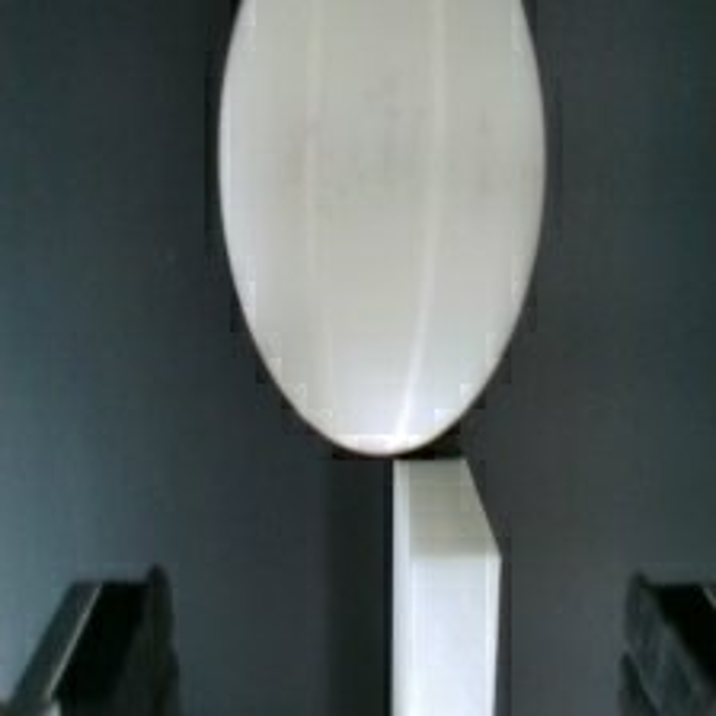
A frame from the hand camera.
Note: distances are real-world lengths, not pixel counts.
How far is pixel (129, 506) away from pixel (177, 302)?
About 0.036 m.
Which one is more distant from the lens: pixel (433, 624) or pixel (129, 481)?
The more distant is pixel (129, 481).
What's the distance between pixel (433, 624) and pixel (129, 481)?
Around 0.084 m.
distance from camera to pixel (557, 519)?
0.149 m from the camera.
How much distance separates the camera from pixel (685, 286)?
Estimated at 0.139 m.
Estimate how far from the lens pixel (129, 506) is.
I'd estimate 0.139 m.
distance camera pixel (618, 142)
It's about 0.131 m away.
